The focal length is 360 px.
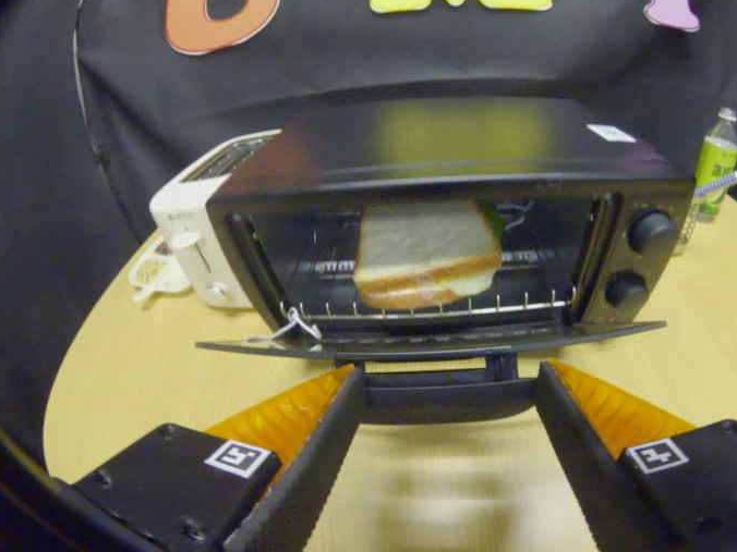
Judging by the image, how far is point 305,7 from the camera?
0.469 metres

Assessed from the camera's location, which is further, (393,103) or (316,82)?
(316,82)

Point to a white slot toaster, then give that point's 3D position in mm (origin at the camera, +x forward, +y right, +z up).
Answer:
(196, 224), at (297, -159, 48)

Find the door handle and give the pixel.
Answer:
[447, 396]

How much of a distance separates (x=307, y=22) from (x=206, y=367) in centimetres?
64.3

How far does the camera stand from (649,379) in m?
0.221

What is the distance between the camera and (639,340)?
257 mm

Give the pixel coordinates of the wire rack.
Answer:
(442, 308)

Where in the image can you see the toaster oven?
[452, 230]

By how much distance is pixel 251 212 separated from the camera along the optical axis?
20.8 cm

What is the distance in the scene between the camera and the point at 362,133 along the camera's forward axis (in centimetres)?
24.9

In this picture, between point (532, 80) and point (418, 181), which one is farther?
point (532, 80)

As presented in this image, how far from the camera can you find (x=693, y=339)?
0.232m

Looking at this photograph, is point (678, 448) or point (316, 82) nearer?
point (678, 448)

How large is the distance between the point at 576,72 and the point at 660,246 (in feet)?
1.808

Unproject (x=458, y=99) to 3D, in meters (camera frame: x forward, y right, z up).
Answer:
(0.316, 0.084, 0.207)

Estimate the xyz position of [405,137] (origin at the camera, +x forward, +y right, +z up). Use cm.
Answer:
(22.8, 2.2, 10.8)

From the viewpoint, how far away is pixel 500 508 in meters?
0.176

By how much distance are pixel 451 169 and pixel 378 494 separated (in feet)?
0.810

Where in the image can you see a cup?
(156, 271)

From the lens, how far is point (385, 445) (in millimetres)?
241

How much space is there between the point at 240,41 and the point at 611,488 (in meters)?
0.792

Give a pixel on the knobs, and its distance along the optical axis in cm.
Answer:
[651,232], 16.6 cm
